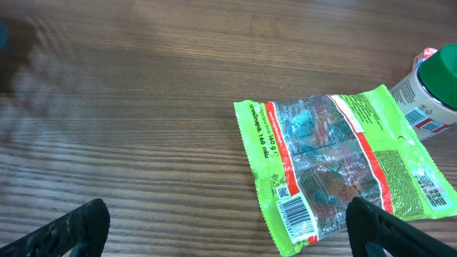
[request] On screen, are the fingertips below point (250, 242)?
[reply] nope
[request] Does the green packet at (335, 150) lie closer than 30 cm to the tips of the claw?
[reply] yep
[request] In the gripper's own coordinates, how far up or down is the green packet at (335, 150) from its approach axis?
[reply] down 3.8 cm
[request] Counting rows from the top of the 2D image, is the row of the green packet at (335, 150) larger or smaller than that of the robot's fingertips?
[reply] smaller
